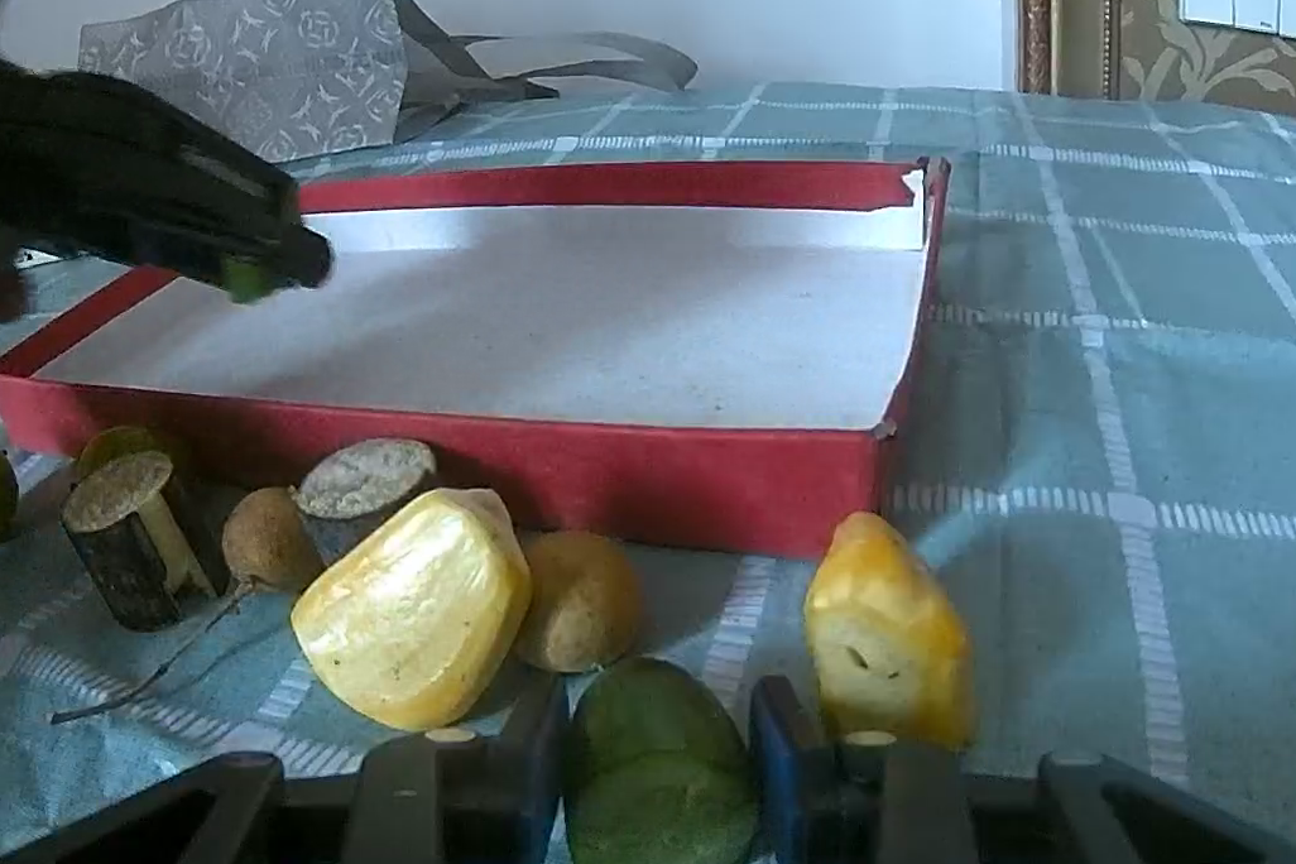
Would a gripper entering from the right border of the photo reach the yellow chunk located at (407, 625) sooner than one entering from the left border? No
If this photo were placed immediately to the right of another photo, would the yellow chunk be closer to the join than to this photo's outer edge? Yes
